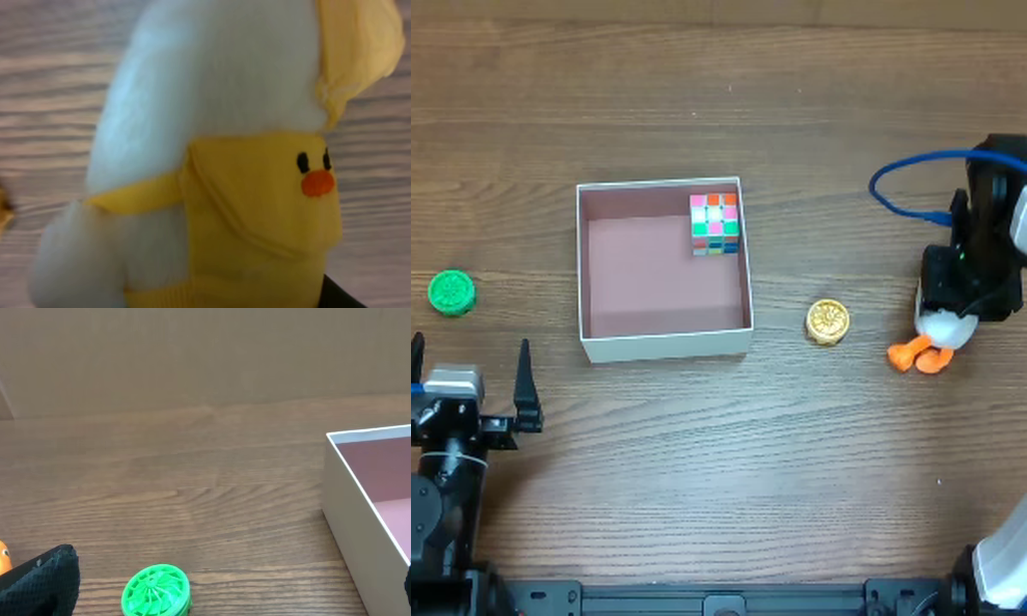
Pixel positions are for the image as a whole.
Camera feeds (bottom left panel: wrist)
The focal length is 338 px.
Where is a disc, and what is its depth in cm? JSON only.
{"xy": [157, 596], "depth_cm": 24.6}
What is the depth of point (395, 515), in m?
0.338
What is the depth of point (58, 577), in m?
0.084
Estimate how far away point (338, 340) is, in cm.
55.6
